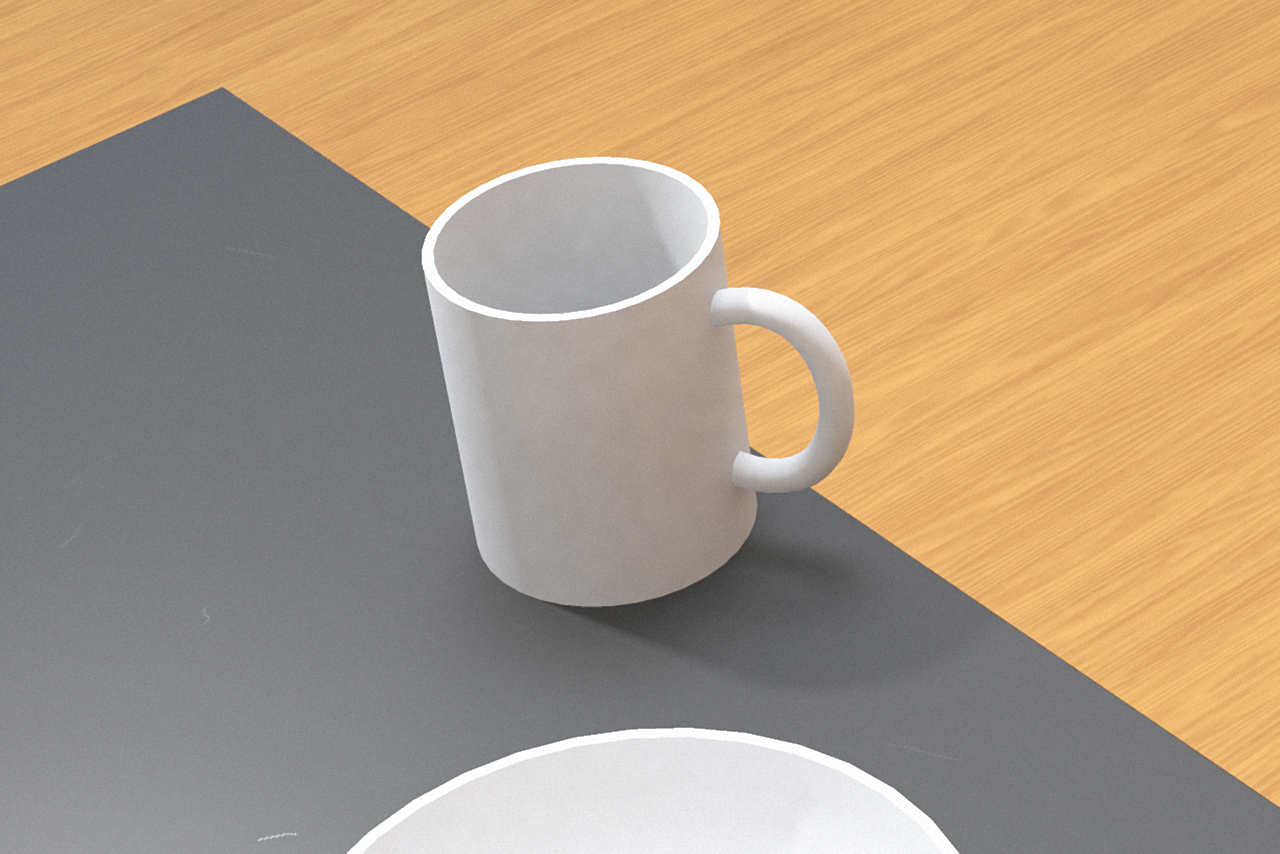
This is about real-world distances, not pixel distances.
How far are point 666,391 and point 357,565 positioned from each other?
121 millimetres

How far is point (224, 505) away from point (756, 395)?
1.23 m

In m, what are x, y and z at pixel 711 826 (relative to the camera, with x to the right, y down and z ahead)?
(0.017, 0.098, 0.812)

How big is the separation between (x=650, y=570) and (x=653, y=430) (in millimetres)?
46

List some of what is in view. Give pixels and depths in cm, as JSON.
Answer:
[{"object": "mug", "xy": [614, 392], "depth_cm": 89.4}]

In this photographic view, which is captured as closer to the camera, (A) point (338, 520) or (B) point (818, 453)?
(B) point (818, 453)

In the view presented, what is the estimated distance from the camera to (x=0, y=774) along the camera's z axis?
0.91 meters

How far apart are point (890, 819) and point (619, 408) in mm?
165

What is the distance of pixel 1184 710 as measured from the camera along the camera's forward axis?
1.90m

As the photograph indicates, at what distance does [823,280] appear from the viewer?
2308 mm

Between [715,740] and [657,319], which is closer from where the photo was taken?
[715,740]

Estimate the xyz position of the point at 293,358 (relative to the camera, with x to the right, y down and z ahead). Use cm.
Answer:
(-11.0, -2.2, 105.9)

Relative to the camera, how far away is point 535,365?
89.0 cm

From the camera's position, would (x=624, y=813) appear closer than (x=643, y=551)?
Yes

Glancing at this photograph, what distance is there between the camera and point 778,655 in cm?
90.8

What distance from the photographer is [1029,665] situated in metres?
0.89

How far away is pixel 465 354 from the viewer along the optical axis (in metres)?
0.90

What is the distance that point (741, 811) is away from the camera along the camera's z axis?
31.86 inches
